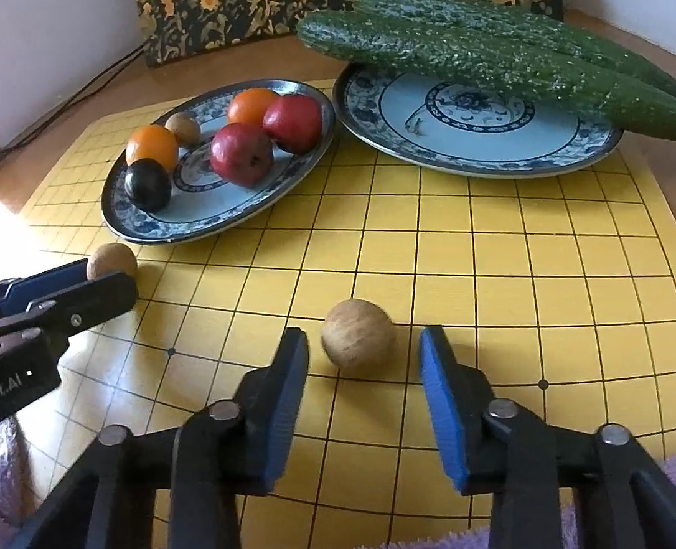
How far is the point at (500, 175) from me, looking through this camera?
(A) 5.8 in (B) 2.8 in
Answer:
(A) 5.8 in
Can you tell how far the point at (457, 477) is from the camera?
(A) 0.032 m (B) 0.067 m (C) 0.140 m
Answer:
(B) 0.067 m
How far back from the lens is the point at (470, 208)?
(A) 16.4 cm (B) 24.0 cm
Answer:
(A) 16.4 cm
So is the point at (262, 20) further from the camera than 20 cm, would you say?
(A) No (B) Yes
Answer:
(B) Yes
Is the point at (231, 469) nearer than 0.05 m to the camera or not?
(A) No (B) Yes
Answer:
(A) No
